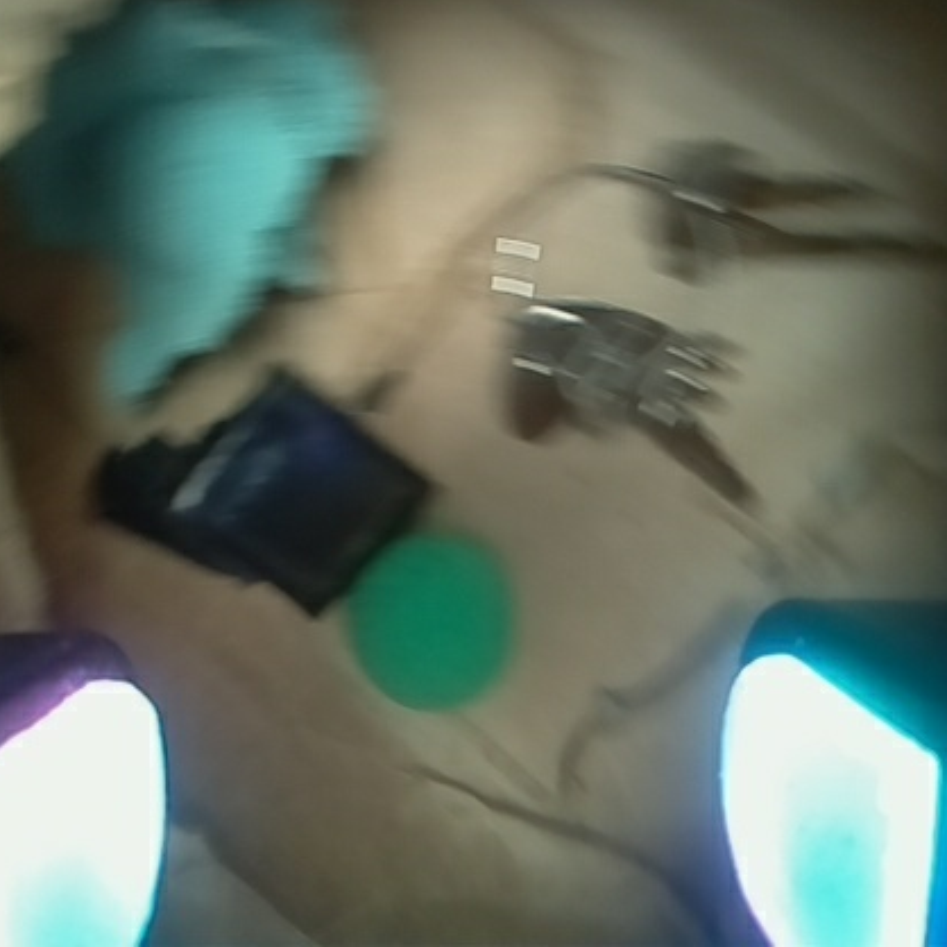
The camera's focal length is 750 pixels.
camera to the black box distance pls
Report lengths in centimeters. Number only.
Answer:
16.7
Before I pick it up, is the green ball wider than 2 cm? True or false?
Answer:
True
